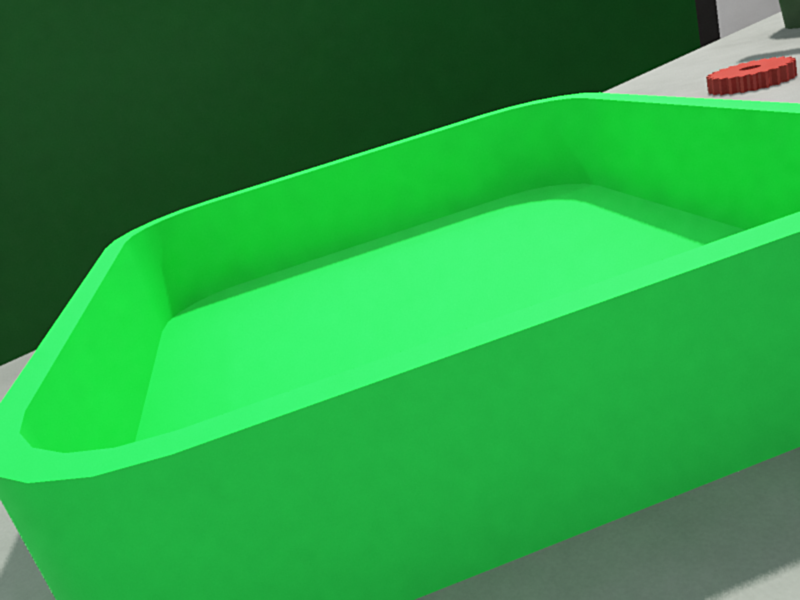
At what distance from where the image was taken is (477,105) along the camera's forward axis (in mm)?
804

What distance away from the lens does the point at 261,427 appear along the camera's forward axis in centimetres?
11.1

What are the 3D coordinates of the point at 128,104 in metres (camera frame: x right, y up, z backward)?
(-0.212, 0.152, -0.571)

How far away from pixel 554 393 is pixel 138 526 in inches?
2.71

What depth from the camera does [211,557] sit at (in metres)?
0.115

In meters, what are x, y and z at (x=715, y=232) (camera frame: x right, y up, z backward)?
(0.101, 0.022, -0.235)

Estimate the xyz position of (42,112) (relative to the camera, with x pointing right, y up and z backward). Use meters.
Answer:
(-0.261, 0.137, -0.534)

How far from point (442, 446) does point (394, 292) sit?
148 mm

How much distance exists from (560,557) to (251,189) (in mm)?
234

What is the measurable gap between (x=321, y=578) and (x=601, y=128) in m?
0.235

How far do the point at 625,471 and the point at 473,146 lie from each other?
0.230m

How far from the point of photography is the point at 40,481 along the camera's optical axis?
112mm

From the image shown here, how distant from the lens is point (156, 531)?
11.3cm

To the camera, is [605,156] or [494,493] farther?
[605,156]

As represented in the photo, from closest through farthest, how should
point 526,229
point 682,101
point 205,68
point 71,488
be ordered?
1. point 71,488
2. point 682,101
3. point 526,229
4. point 205,68

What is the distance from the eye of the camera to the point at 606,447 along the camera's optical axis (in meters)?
0.126

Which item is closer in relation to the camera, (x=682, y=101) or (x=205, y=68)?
(x=682, y=101)

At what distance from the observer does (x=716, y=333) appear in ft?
0.407

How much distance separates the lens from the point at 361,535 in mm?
120

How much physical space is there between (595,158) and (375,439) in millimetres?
233

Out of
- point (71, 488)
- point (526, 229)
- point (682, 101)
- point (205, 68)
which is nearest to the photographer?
point (71, 488)

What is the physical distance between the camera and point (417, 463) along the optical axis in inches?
4.66
